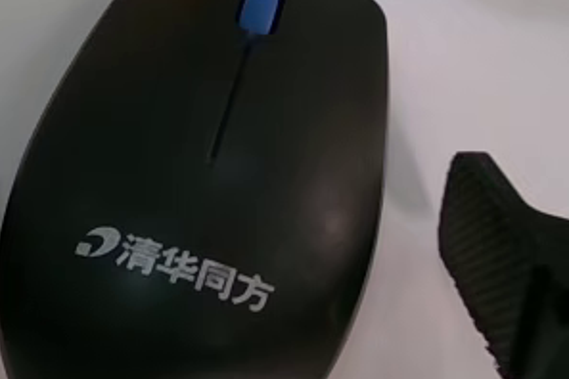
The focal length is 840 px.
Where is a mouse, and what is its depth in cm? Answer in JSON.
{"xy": [198, 299], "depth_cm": 12.6}
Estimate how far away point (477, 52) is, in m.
0.209
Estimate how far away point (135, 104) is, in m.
0.146
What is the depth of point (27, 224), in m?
0.136
